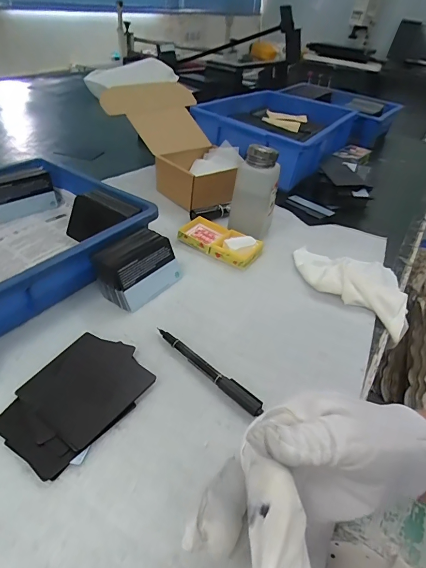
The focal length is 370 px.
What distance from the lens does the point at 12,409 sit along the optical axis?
0.979ft

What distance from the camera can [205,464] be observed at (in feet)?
0.940

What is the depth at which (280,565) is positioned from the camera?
157 millimetres

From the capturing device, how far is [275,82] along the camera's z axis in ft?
3.332

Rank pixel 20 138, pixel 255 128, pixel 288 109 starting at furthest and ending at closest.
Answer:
pixel 20 138 > pixel 288 109 > pixel 255 128

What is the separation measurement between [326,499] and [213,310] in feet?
0.767

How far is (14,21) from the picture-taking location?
5.886ft

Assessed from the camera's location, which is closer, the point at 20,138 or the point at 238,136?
the point at 238,136

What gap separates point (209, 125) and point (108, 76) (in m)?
0.531

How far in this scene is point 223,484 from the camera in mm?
196

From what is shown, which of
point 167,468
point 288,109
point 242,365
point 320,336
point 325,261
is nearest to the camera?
point 167,468

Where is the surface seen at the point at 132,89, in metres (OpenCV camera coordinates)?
(-0.138, -0.336, 0.637)

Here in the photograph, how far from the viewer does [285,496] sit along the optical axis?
0.562 ft

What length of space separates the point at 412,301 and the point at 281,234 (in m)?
0.720

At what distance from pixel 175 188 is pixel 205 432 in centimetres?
39.4

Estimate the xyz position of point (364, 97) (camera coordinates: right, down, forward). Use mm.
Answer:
(420, -515, 1024)

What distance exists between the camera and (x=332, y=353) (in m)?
0.394

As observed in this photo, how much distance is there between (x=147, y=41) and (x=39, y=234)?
75.54 inches

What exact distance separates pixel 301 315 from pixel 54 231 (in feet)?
1.127

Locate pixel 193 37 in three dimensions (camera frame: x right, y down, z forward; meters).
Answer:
(-0.124, -1.565, 2.343)

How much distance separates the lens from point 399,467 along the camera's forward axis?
0.202 meters

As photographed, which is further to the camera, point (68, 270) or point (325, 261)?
point (325, 261)

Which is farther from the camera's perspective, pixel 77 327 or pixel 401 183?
pixel 401 183
